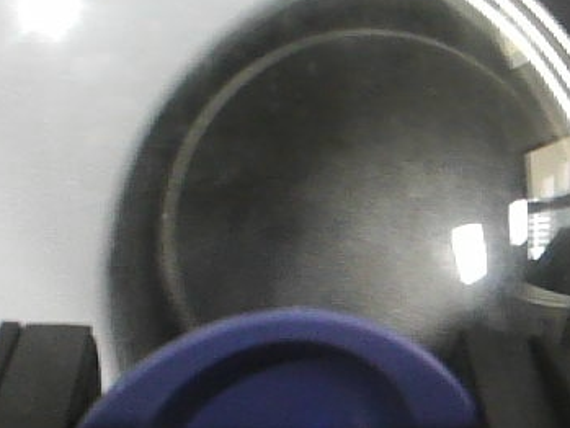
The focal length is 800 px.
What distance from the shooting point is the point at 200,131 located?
10.48 inches

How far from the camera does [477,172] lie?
0.921 feet

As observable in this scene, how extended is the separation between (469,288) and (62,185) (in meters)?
0.14

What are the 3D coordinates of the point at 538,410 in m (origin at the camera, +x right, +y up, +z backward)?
(0.031, -0.024, -0.098)

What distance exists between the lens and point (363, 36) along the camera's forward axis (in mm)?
267

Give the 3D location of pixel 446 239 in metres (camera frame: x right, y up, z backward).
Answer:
(0.056, -0.009, -0.279)

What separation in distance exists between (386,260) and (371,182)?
2.8 cm

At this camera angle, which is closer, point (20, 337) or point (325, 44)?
point (20, 337)

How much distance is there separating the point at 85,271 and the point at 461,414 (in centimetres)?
19.4

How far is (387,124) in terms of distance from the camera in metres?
0.28

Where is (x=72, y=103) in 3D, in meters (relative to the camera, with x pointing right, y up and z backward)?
(-0.070, 0.037, -0.264)

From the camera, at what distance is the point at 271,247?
11.20 inches

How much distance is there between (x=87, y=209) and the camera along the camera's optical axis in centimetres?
26.9

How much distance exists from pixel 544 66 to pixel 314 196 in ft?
0.36

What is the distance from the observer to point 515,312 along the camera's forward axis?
0.27 metres

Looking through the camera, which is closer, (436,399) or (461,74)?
(436,399)

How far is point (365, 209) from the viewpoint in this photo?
284 millimetres

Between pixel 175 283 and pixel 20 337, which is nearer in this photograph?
pixel 20 337

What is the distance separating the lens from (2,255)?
268 millimetres

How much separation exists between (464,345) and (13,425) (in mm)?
58

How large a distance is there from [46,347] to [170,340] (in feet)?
0.55
